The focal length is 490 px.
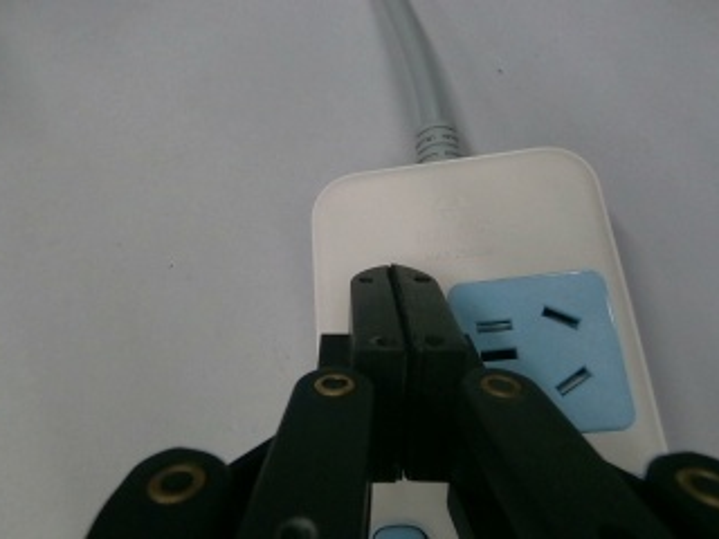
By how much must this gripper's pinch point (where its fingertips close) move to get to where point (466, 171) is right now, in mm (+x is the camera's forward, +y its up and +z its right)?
(5, 32, 22)

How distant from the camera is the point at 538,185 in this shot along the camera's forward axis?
0.375ft

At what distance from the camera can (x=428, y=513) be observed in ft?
0.310

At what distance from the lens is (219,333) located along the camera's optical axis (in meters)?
0.146

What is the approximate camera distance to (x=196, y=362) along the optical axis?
0.144 m

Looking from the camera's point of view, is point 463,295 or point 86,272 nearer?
point 463,295

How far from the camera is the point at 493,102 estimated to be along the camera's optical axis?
0.156 m

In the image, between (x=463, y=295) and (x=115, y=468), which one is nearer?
(x=463, y=295)

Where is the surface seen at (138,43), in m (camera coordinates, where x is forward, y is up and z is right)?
(0.187, 0.089, -0.087)

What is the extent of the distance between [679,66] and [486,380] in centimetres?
13.5

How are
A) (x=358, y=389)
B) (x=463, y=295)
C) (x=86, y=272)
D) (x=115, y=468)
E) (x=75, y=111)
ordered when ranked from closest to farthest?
(x=358, y=389) → (x=463, y=295) → (x=115, y=468) → (x=86, y=272) → (x=75, y=111)

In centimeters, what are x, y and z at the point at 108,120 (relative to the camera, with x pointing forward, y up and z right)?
(17.8, 5.6, -9.4)

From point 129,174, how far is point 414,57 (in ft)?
0.349

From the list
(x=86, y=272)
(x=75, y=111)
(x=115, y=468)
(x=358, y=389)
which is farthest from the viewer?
(x=75, y=111)

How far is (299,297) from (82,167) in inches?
3.90

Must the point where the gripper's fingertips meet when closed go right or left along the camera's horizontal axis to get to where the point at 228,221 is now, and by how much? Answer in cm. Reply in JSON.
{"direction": "left", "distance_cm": 4.7}

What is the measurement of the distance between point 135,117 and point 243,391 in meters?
0.110

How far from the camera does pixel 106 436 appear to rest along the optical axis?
14.1 centimetres

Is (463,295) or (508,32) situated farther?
(508,32)

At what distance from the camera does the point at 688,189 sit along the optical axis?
138mm

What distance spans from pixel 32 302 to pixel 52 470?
0.056 meters

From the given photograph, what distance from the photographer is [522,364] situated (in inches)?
4.04

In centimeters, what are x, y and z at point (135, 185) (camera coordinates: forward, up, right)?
(16.7, 3.0, -7.8)

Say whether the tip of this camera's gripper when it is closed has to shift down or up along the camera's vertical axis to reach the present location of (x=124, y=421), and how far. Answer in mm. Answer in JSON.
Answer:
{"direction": "down", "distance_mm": 37}

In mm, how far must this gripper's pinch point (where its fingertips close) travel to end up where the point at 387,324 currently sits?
33

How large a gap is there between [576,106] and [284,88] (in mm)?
95

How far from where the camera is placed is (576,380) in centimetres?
10.0
